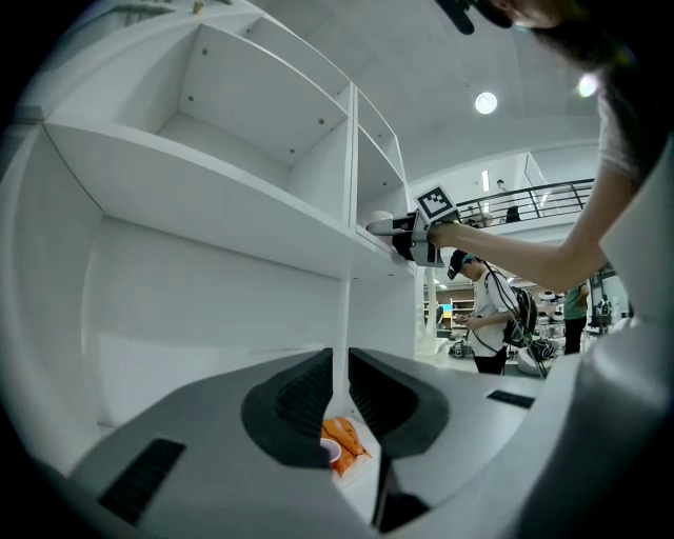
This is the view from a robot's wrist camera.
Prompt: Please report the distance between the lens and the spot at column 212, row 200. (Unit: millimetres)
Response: 142 mm

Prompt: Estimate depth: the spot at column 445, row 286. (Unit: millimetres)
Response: 4787 mm

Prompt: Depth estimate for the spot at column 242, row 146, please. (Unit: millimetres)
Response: 329 mm

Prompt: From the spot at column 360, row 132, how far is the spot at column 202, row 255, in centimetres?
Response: 46.2 cm

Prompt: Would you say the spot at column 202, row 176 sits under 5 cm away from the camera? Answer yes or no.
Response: No

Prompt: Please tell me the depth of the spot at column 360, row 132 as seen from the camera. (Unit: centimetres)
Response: 32.1 cm

